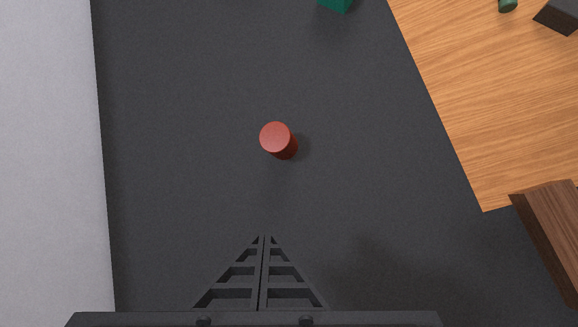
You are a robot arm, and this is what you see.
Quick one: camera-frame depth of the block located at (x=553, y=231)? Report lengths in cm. about 20.5cm
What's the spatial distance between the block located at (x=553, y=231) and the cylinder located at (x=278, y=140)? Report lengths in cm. about 23.7cm
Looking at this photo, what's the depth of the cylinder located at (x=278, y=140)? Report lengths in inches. about 9.6in
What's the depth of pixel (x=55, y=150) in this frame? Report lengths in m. about 0.289m
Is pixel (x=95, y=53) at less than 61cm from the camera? yep
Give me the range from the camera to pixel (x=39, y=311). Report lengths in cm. about 23.8cm
